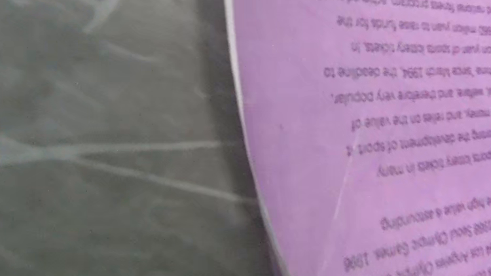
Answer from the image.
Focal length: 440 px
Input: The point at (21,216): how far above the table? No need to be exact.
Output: Its height is 0 inches.
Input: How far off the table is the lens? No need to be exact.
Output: It's 4 inches up.
